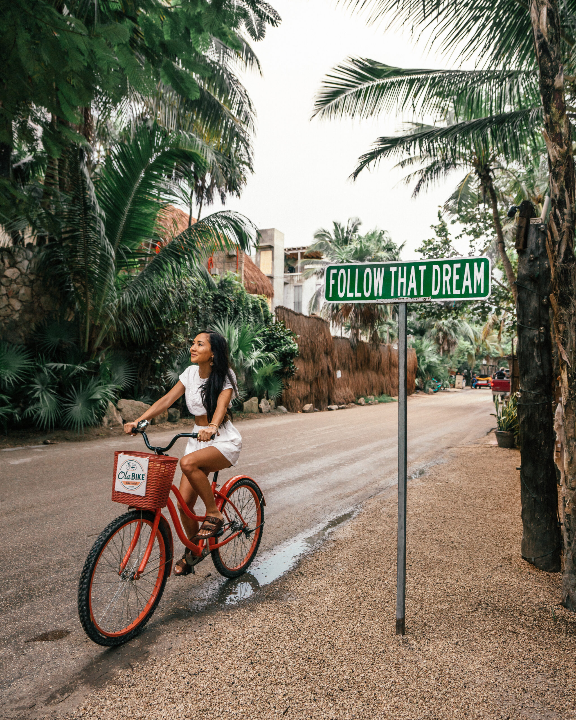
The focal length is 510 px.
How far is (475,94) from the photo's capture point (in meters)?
9.34

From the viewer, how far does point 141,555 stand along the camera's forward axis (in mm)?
2908

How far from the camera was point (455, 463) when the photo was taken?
8.41m

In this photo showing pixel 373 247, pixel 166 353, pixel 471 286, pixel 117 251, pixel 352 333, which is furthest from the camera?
pixel 373 247

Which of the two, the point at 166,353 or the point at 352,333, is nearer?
the point at 166,353

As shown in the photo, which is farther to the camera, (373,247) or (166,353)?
(373,247)

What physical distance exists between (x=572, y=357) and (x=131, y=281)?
9.35 metres

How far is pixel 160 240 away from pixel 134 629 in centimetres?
955

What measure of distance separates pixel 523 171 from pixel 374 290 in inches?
674

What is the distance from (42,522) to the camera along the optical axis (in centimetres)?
478

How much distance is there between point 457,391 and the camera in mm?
40562

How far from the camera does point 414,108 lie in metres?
9.30

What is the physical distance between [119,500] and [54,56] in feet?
12.2

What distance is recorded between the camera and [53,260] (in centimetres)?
1005

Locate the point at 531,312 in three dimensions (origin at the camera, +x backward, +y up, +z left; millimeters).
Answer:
(-3965, 371, -1907)

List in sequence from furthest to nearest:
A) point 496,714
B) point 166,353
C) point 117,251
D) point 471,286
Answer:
1. point 166,353
2. point 117,251
3. point 471,286
4. point 496,714

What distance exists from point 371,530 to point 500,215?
50.5 feet

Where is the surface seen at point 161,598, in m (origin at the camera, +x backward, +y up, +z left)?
(-3.28, -1.54, 0.82)

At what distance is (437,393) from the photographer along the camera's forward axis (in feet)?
117

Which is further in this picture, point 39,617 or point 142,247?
point 142,247

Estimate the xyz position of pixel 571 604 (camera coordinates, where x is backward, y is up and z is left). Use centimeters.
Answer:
(-324, -156, -181)

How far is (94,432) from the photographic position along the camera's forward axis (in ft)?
32.1

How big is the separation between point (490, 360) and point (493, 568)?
62.4 meters
